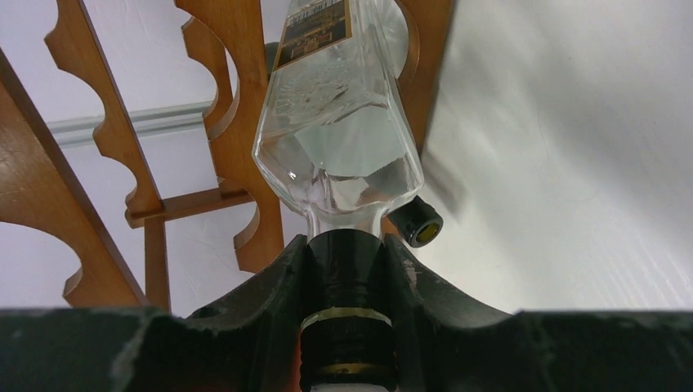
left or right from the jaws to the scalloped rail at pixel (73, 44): left
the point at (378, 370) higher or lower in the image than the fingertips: lower
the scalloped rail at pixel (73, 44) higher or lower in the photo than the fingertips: higher
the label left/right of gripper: left
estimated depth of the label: 0.18 metres
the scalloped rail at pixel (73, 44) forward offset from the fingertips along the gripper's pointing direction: 0.22 metres
